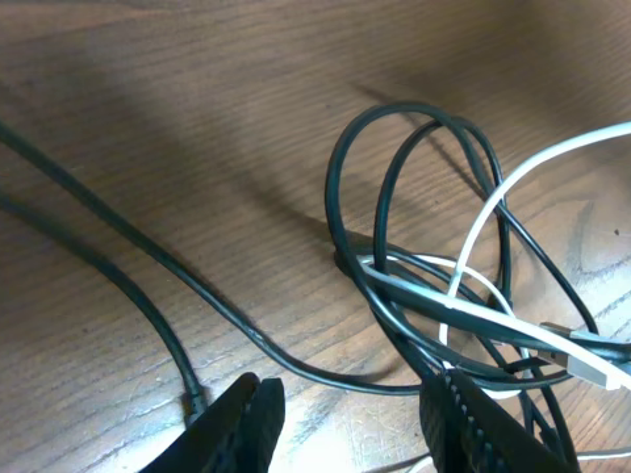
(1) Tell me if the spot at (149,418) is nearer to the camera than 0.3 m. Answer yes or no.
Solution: yes
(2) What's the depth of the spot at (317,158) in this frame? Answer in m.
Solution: 0.209 m
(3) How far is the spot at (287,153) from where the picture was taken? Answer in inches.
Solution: 8.0 in
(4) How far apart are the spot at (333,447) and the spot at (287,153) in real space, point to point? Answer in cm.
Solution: 13.8 cm
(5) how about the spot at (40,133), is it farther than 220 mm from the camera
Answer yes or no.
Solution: no
